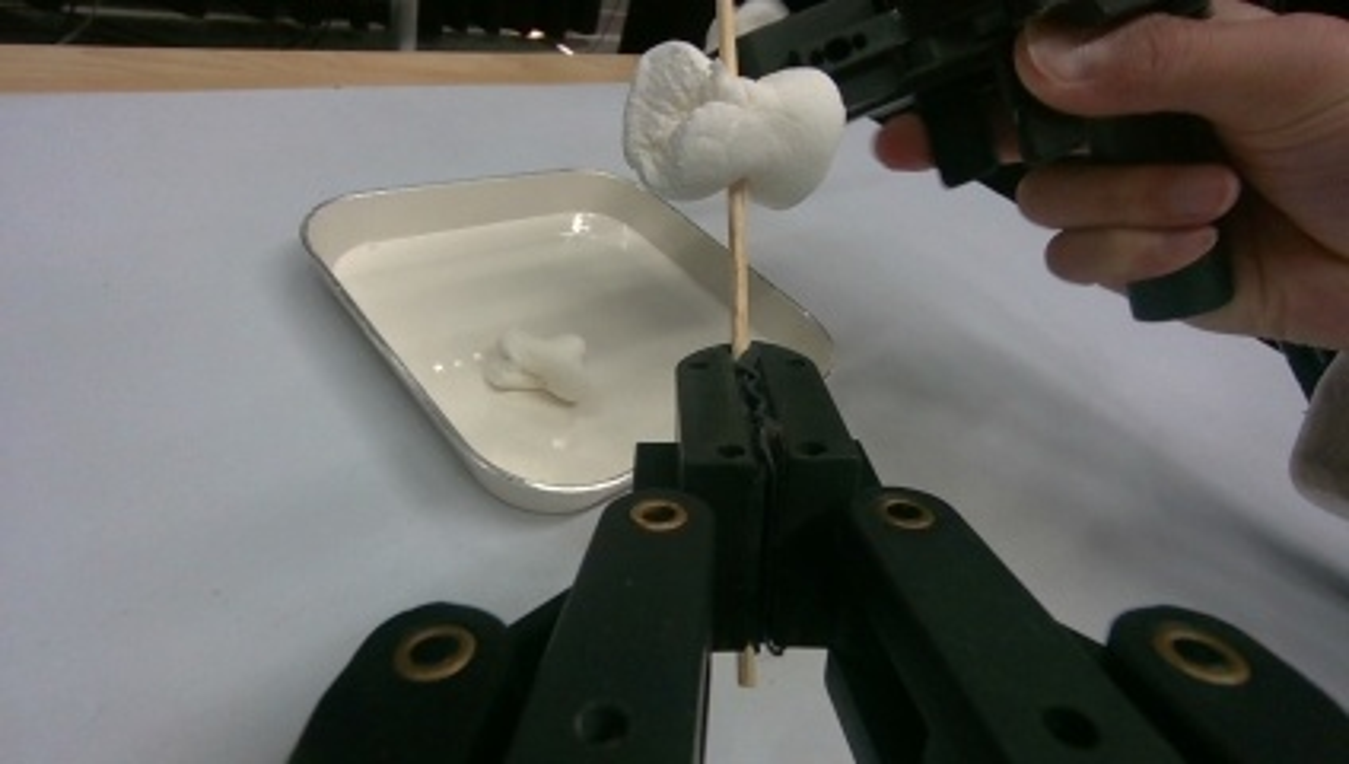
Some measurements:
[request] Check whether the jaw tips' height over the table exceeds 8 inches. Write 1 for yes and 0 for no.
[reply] 0
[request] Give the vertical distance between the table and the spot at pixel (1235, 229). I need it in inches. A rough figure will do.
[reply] Its height is 4 inches.
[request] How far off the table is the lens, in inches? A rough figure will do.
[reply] The camera is at 6 inches.
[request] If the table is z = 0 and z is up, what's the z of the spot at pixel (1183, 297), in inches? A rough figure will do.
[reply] It's 4 inches up.
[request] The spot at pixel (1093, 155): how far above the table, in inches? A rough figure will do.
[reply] Its height is 4 inches.
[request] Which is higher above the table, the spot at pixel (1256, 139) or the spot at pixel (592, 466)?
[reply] The spot at pixel (1256, 139) is higher.
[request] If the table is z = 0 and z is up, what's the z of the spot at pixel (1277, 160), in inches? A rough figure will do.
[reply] Its height is 5 inches.
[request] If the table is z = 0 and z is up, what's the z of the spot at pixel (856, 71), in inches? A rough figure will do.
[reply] It's 5 inches up.
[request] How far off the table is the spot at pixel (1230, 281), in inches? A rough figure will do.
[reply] It's 4 inches up.
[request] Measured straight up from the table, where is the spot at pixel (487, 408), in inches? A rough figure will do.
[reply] Its height is 0 inches.
